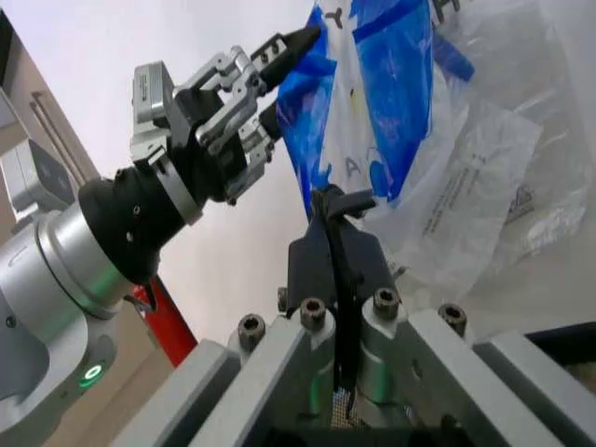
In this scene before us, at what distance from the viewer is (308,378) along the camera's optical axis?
0.08m

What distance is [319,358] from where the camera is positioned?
0.276ft

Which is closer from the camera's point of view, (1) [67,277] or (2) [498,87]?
(1) [67,277]

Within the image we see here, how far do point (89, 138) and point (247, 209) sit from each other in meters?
0.49

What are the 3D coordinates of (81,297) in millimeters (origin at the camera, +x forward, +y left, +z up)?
(197, 142, -36)

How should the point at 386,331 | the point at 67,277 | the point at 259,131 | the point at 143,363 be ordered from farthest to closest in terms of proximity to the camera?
the point at 143,363 > the point at 259,131 > the point at 67,277 > the point at 386,331

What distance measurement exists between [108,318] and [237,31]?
419 millimetres

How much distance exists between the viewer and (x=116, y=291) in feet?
0.69

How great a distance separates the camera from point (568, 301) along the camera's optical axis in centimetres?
42.9

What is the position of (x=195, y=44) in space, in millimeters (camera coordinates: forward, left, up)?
(553, 187, 251)

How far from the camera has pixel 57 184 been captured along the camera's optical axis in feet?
0.78

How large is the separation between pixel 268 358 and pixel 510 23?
40.8 centimetres

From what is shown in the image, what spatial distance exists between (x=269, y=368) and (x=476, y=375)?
0.04 metres

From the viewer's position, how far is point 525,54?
337 millimetres

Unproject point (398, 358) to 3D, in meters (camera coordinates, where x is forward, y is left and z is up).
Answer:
(0.082, -0.028, -0.027)

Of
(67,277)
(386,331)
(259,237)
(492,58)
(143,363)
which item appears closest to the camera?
(386,331)

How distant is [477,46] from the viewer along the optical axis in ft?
1.13

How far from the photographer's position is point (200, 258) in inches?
30.15

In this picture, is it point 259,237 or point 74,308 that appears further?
point 259,237

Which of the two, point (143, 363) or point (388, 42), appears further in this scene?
point (143, 363)

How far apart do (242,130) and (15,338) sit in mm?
179

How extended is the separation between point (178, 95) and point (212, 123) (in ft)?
0.09

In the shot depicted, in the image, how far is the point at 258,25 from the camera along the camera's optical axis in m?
0.49
